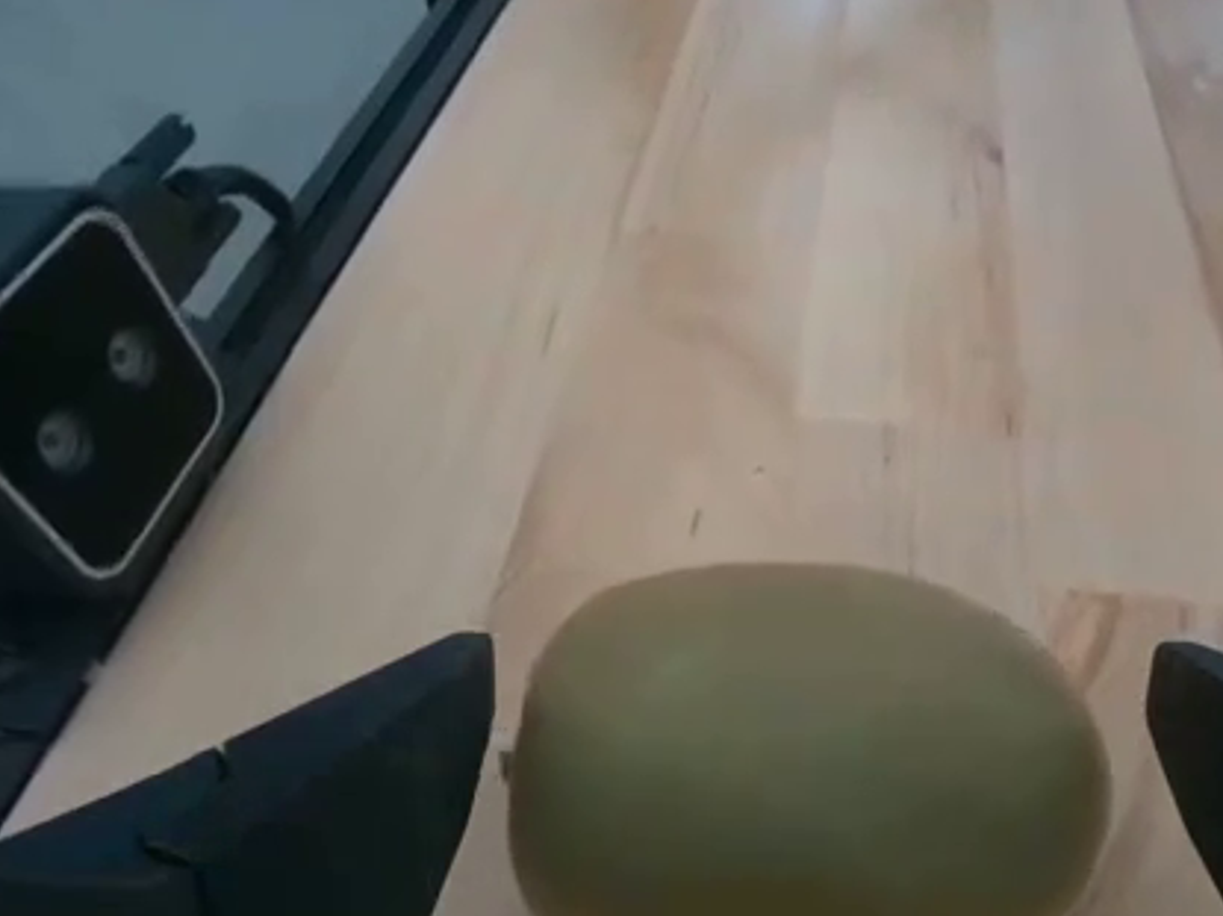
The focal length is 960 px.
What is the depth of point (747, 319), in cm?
20.8
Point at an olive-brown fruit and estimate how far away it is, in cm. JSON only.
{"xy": [808, 770], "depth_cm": 9.6}
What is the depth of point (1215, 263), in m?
0.23
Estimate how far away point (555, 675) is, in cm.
10.5
